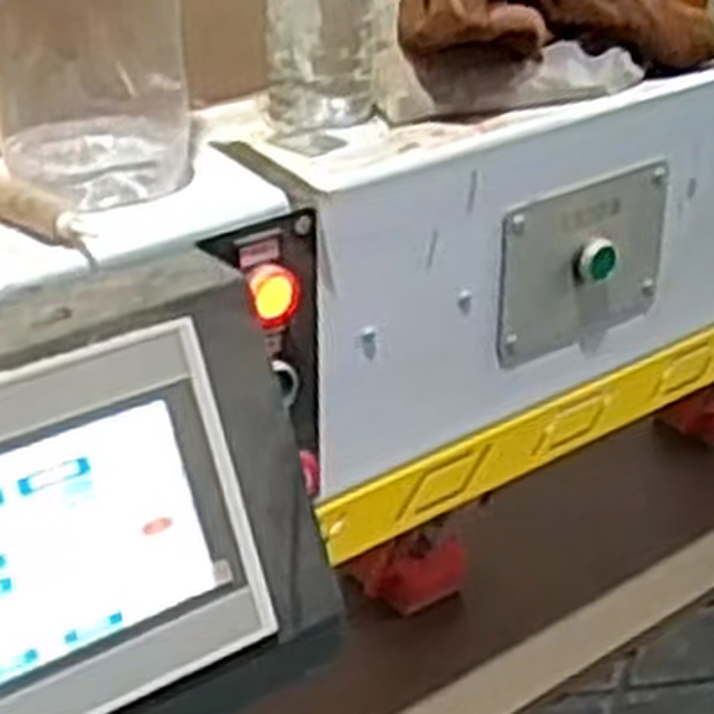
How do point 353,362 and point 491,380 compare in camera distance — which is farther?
point 491,380

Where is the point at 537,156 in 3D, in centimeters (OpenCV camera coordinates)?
(10.6, -11.7, 81.6)

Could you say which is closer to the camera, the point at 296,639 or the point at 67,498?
the point at 67,498

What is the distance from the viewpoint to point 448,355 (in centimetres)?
83.3

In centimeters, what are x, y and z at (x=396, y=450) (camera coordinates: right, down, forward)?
(2.3, 5.4, 82.3)

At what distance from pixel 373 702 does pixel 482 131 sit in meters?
0.515

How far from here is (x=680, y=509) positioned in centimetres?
131.5

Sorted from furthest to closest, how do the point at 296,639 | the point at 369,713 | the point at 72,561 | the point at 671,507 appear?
the point at 671,507, the point at 369,713, the point at 296,639, the point at 72,561

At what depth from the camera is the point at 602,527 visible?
50.98 inches

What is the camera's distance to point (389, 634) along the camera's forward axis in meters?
1.122

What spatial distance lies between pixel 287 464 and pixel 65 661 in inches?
5.27

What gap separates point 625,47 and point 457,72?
0.121m

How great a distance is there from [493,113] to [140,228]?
0.831 ft

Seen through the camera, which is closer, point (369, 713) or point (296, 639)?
point (296, 639)

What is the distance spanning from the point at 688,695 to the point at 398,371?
16.37 inches

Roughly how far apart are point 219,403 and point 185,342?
31 millimetres

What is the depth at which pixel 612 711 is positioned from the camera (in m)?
1.048

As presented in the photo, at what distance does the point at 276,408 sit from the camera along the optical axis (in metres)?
0.642

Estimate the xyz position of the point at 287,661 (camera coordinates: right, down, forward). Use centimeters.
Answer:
(-3.2, 14.1, 65.2)

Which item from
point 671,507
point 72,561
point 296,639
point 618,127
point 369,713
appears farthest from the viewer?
point 671,507

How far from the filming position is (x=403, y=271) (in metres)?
0.785

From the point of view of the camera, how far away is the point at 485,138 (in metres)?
0.790

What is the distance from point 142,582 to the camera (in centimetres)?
60.4
